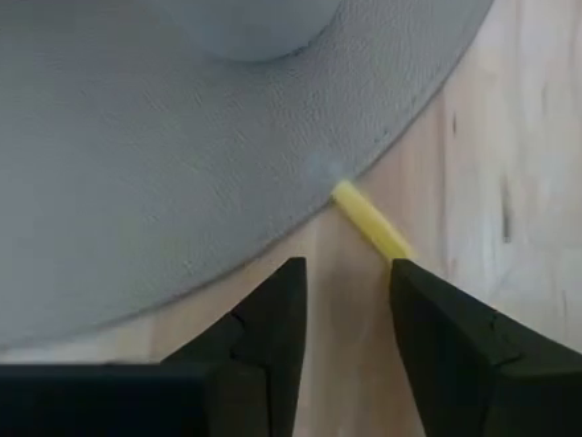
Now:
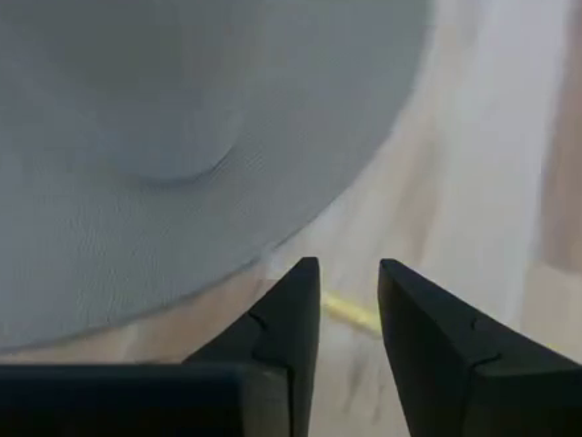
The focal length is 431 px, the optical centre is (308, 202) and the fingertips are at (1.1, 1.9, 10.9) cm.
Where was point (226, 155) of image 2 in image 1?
[334, 15]
